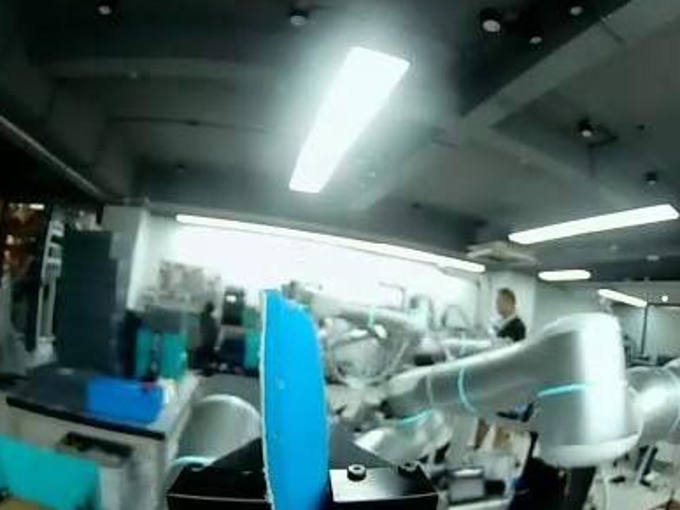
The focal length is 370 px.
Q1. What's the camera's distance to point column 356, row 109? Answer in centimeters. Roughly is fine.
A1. 185 cm or so.

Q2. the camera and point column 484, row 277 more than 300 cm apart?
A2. Yes

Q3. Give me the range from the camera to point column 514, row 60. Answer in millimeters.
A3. It's about 1842 mm away.

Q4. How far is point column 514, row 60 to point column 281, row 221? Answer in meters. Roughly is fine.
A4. Straight line: 3.48 m.

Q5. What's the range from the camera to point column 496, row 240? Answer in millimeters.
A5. 4693 mm or so.

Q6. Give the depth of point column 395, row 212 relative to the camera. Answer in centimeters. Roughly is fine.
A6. The depth is 496 cm.

